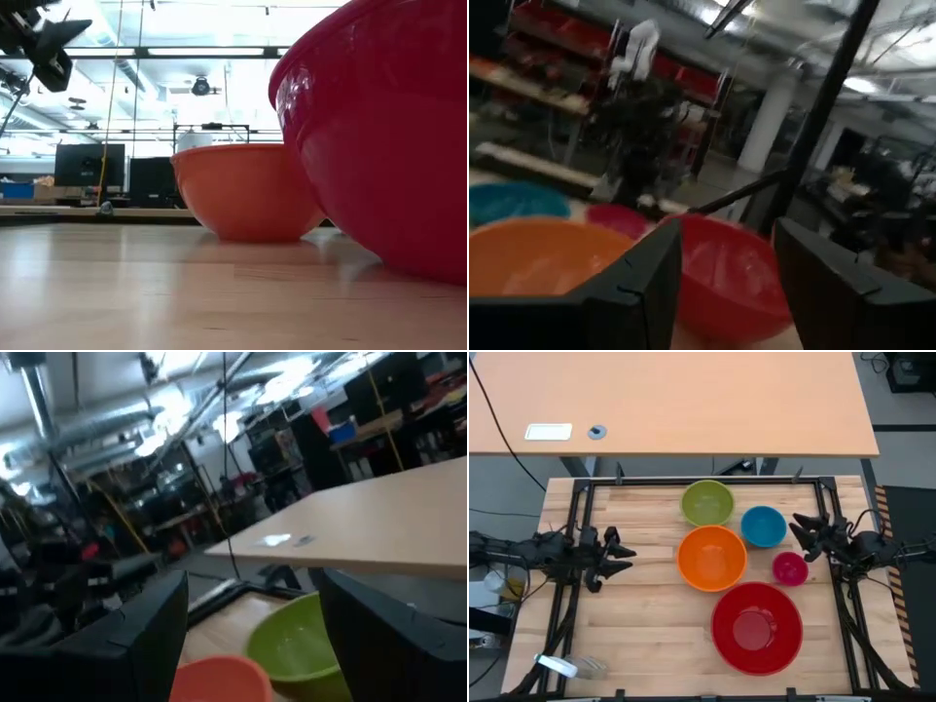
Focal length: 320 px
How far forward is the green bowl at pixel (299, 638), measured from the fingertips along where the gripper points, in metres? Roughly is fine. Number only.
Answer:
0.28
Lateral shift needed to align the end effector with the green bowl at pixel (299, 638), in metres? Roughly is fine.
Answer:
0.10 right
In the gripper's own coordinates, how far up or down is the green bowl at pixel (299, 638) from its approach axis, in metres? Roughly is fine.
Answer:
0.26 down
